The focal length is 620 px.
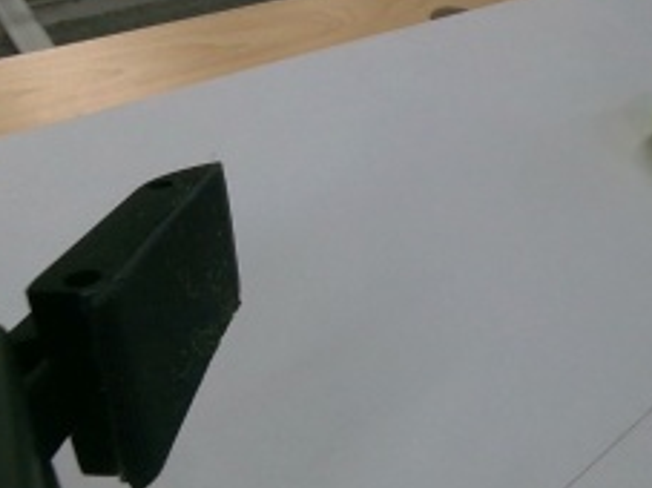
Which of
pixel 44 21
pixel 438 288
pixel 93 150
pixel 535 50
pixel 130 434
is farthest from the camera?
pixel 44 21

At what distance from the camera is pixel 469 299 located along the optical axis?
290 mm

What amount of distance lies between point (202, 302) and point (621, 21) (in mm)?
518

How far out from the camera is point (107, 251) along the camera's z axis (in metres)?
0.081

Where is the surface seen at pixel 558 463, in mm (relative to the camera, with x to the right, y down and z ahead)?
(93, 88, 236)

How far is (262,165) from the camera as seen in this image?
0.346 metres

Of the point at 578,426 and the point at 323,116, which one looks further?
the point at 323,116

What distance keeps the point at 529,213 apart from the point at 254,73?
19.2cm

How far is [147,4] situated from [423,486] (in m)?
1.740

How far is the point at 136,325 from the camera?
0.078m

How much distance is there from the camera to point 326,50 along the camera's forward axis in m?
0.426

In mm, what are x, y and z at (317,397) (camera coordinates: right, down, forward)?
(-3, 62, 255)

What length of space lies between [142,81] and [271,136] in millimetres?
115

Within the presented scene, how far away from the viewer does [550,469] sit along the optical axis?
0.768 ft

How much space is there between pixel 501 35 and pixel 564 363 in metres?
0.287

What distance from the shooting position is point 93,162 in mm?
341

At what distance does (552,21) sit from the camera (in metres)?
0.483

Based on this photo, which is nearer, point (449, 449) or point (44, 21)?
point (449, 449)

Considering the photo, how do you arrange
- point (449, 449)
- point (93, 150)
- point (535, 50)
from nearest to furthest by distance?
point (449, 449)
point (93, 150)
point (535, 50)

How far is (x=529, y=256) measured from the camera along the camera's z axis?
1.016 feet

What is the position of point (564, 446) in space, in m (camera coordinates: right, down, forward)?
(0.097, 0.083, 0.241)

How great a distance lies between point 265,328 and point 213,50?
0.252 meters

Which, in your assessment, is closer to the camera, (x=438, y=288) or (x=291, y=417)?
(x=291, y=417)
